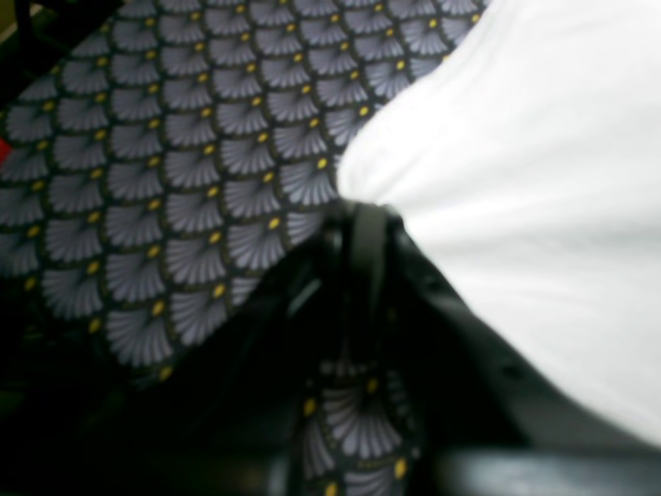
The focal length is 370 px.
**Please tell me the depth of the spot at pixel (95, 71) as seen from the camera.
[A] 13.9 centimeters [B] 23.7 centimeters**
B

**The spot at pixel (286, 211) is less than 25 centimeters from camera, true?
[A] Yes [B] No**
A

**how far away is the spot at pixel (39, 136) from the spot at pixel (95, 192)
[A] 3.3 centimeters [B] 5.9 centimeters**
B

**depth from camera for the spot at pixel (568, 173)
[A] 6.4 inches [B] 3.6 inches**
A

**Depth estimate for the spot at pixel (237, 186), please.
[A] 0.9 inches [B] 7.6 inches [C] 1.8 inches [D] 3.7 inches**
B

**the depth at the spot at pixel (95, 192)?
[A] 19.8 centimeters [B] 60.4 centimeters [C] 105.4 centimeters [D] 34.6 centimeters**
A

